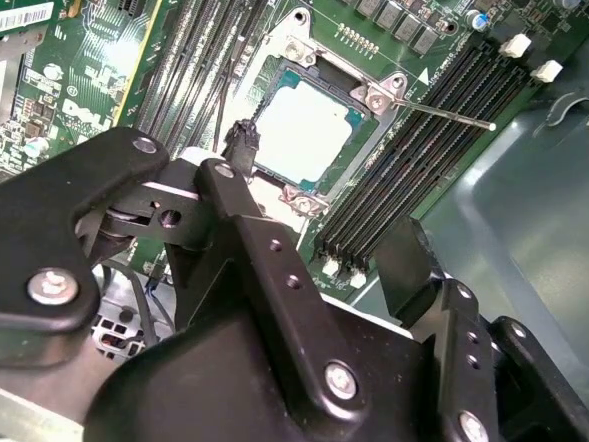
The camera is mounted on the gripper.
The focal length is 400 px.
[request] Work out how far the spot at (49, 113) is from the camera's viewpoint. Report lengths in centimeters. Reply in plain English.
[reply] The depth of the spot at (49, 113) is 20.5cm.
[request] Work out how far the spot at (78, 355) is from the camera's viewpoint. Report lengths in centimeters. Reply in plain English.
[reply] The depth of the spot at (78, 355) is 6.3cm.
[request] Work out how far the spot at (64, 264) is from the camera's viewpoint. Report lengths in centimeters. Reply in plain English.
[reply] The depth of the spot at (64, 264) is 6.4cm.
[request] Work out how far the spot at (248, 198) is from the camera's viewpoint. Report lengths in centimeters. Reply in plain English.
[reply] The depth of the spot at (248, 198) is 10.7cm.
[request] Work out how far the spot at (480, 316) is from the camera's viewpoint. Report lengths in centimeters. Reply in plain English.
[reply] The depth of the spot at (480, 316) is 12.1cm.
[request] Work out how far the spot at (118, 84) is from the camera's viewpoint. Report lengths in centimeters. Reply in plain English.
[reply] The depth of the spot at (118, 84) is 19.7cm.
